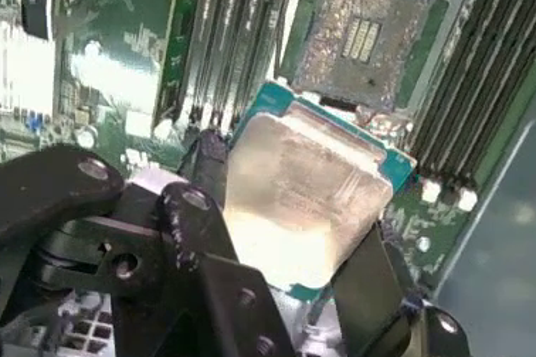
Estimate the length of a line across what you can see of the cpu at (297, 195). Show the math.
Physical span ≈ 4.1 cm
Endpoints: (228, 156), (363, 233)
Span in pixels = sqrt((363 - 228)^2 + (233 - 156)^2) = 155 px
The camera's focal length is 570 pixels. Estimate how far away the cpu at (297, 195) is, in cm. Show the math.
Distance from the camera = focal length * physical span / span in pixels = 570 * 4.1 / 155 = 15.1 cm
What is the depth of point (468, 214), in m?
0.312
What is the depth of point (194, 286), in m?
0.087
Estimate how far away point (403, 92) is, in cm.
27.1
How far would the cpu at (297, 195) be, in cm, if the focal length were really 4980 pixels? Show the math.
Distance from the camera = focal length * physical span / span in pixels = 4980 * 4.1 / 155 = 131.7 cm
